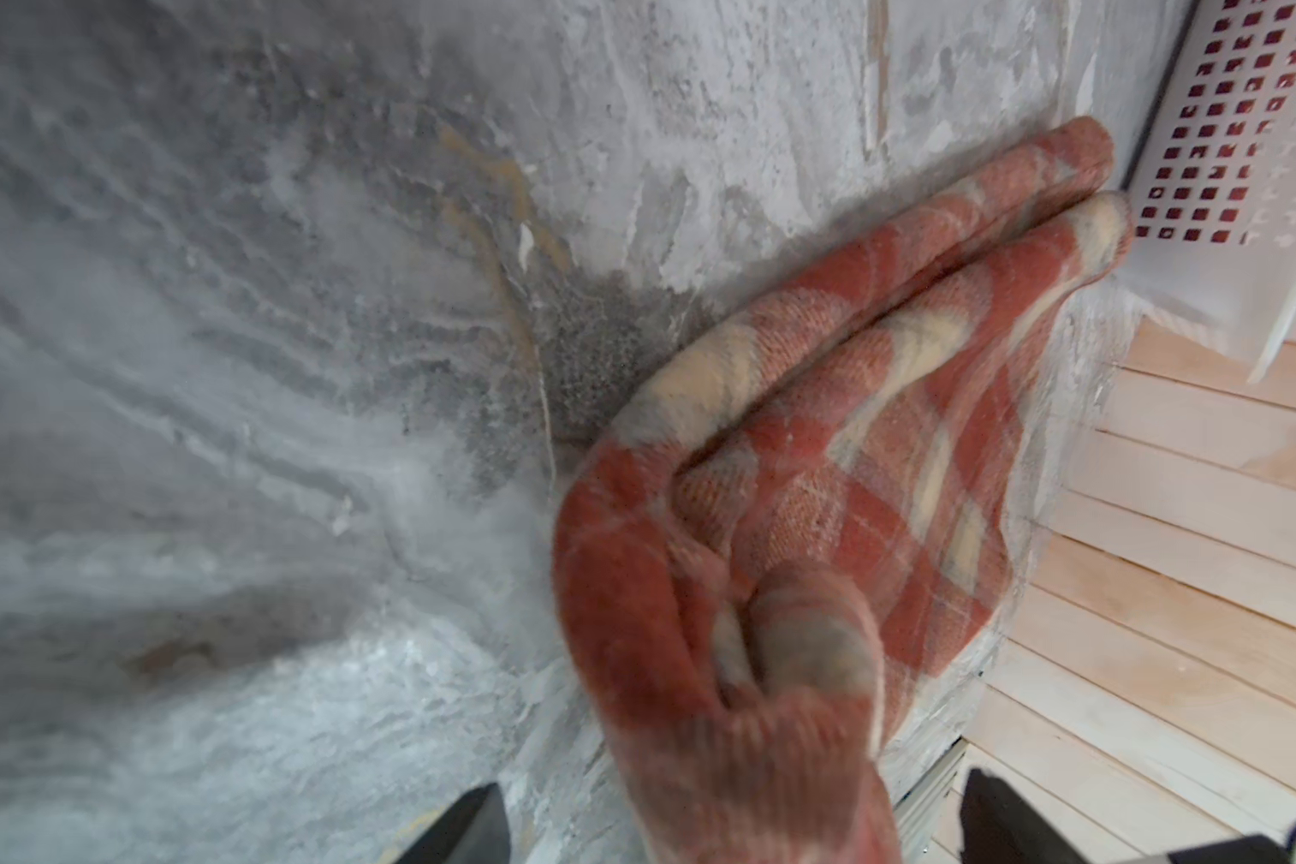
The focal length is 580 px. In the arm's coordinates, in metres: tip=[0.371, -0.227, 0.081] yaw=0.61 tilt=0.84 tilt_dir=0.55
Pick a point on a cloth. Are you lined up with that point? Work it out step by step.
Cloth: pixel (842, 473)
Spot straight below the gripper: (530, 622)
Error right in the picture ≈ 0.100 m
Error up in the picture ≈ 0.002 m
Picture right, in the arm's axes = (cos(yaw), sin(yaw)) = (cos(0.61), sin(0.61)) = (0.820, 0.573)
Picture up, in the arm's axes = (-sin(yaw), cos(yaw)) = (-0.573, 0.820)
Move = error right × picture right + error up × picture up = 0.100 × (0.820, 0.573) + 0.002 × (-0.573, 0.820) = (0.081, 0.059) m
Goal = tip + move = (0.371, -0.227) + (0.081, 0.059) = (0.452, -0.168) m
Length of the move = √(0.081² + 0.059²) = 0.100 m
Lined up (within 0.02 m)? 0.100 ≥ 0.02, so no
